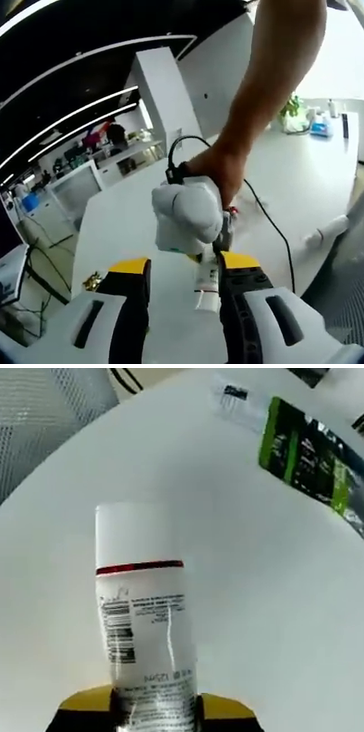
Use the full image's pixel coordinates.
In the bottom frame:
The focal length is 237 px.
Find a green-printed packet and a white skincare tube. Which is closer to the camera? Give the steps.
Green-printed packet: pixel (317, 470), depth ~ 15.5 cm
White skincare tube: pixel (143, 639), depth ~ 10.3 cm
Depths: 10.3 < 15.5
Answer: white skincare tube
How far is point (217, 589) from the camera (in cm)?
14.4
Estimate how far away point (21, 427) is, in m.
0.131
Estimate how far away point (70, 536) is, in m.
0.141
